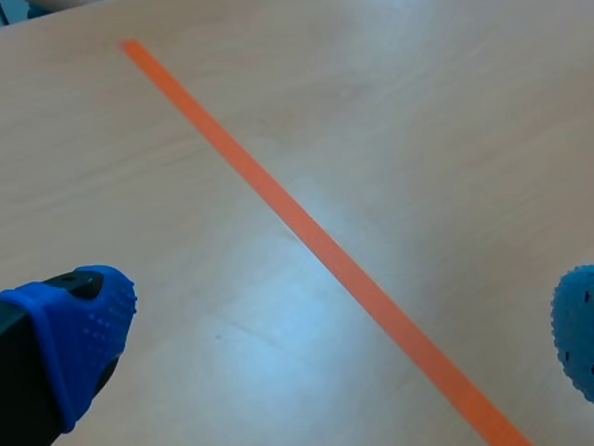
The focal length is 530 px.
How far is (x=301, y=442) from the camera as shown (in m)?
0.293

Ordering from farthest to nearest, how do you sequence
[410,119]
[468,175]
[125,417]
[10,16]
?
[10,16]
[410,119]
[468,175]
[125,417]

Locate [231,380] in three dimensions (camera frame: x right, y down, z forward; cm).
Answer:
(-4.0, 9.6, 31.7)

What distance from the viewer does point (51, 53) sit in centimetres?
53.9

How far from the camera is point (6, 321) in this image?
0.081 m

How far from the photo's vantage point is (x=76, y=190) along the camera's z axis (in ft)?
1.368

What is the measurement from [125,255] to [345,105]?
0.245 m

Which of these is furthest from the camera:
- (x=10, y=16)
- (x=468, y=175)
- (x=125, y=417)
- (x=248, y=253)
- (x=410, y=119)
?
(x=10, y=16)

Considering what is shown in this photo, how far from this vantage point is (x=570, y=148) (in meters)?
0.475

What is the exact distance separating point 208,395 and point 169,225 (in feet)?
0.456

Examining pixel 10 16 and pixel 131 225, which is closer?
pixel 131 225

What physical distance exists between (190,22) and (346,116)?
8.69 inches

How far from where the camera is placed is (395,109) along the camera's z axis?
49.9cm

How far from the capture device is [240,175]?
0.433 metres

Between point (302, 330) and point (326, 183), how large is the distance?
0.137m

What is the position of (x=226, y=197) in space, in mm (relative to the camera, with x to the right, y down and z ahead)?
(-54, -19, 417)

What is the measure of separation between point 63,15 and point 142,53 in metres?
0.117

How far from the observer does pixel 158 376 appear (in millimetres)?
317

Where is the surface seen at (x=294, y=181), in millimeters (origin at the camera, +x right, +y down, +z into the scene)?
(-2, -33, 432)

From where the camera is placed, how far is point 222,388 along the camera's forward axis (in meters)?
0.314

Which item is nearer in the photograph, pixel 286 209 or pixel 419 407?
pixel 419 407

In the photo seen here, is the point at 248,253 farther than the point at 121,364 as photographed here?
Yes

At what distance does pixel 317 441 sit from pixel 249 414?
1.66 inches
